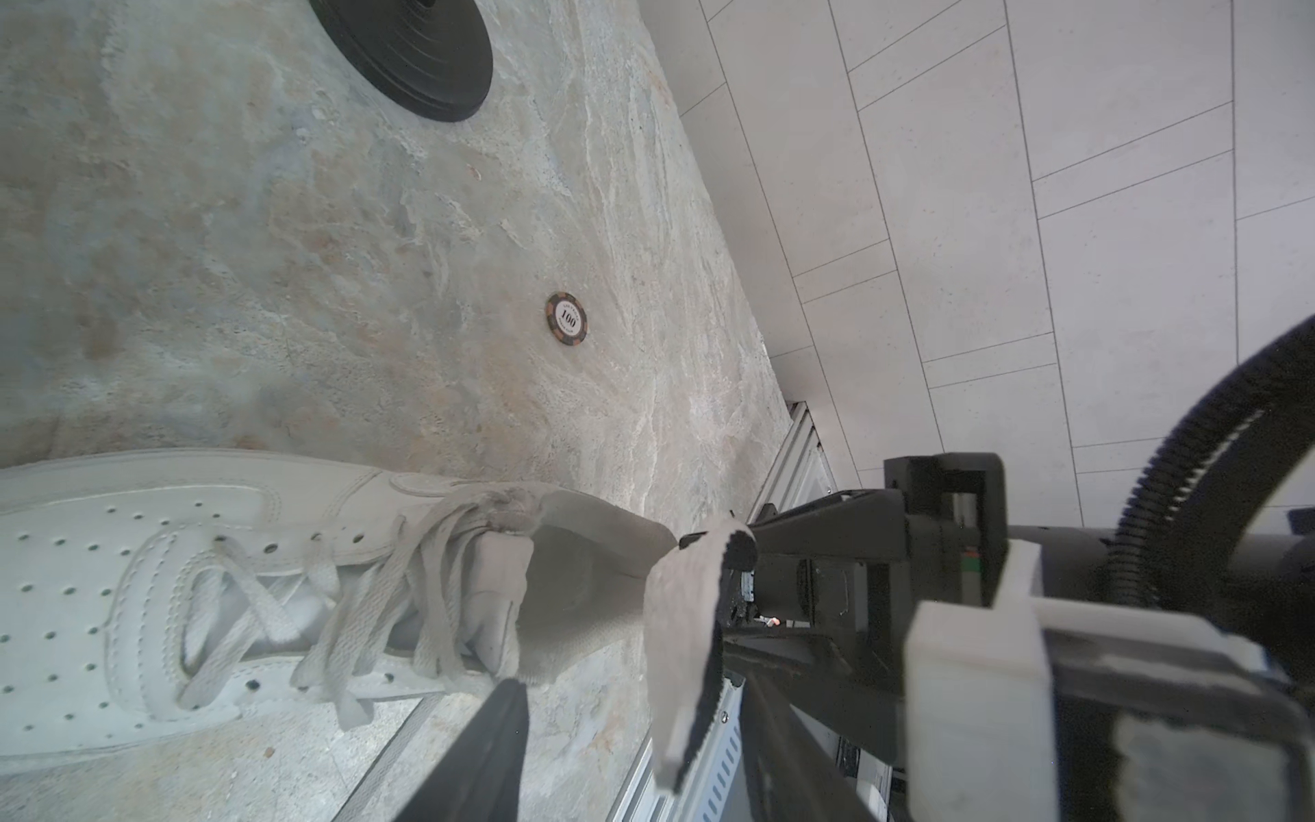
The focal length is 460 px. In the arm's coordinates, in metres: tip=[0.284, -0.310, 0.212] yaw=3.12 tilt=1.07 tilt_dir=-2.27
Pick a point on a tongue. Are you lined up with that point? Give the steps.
Tongue: pixel (498, 590)
Where the gripper would land if it went straight down: (457, 654)
Error right in the image ≈ 0.009 m
Error up in the image ≈ 0.017 m
Image right, in the arm's axes = (cos(yaw), sin(yaw)) = (cos(3.12), sin(3.12)) = (-1.000, 0.022)
Image up, in the arm's axes = (-sin(yaw), cos(yaw)) = (-0.022, -1.000)
Move = error right * image right + error up * image up = 0.009 * (-1.000, 0.022) + 0.017 * (-0.022, -1.000) = (-0.009, -0.017) m
Target = tip + move = (0.284, -0.310) + (-0.009, -0.017) = (0.275, -0.327) m
Distance to move = sqrt((-0.009)^2 + (-0.017)^2) = 0.019 m
Lined up (within 0.02 m)? 0.019 < 0.02, so yes
